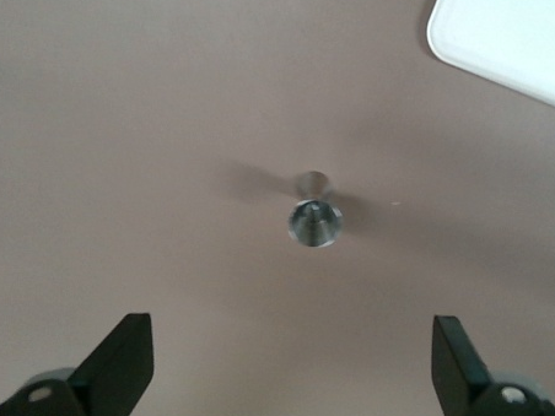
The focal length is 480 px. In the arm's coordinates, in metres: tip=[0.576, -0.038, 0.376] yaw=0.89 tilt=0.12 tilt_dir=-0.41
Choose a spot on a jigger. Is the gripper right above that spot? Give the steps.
Jigger: at (314, 220)
Spot straight below the gripper: (301, 150)
Offset right in the picture: about 0.012 m
Offset up in the picture: about -0.047 m
Picture right, in the arm's axes = (cos(yaw), sin(yaw)) = (cos(0.89), sin(0.89)) = (0.629, 0.777)
Picture up, in the arm's axes = (-sin(yaw), cos(yaw)) = (-0.777, 0.629)
Move = offset right * picture right + offset up * picture up = 0.012 * (0.629, 0.777) + (-0.047) * (-0.777, 0.629) = (0.044, -0.020) m
New position = tip + move = (0.576, -0.038) + (0.044, -0.020) = (0.620, -0.058) m
Length of the move = sqrt(0.044^2 + (-0.020)^2) = 0.048 m
Lined up (within 0.02 m)? 0.048 >= 0.02, so no
